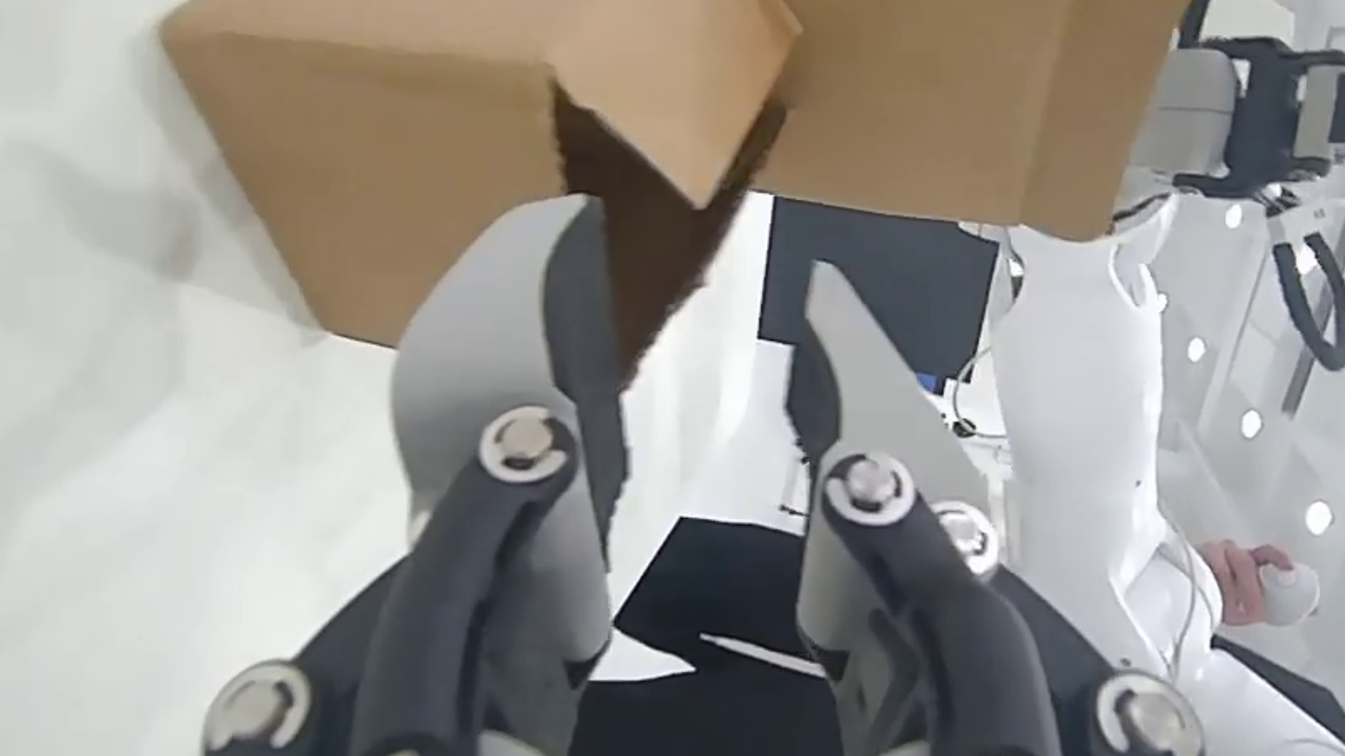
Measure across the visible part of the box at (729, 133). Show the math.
True size ≈ 19.3 cm
Opposite edges: (200, 109), (1128, 152)
Apparent size = sqrt((1128 - 200)^2 + (152 - 109)^2) = 929 px
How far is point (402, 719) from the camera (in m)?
0.060
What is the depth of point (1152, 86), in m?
0.165
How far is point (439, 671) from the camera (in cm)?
6.3
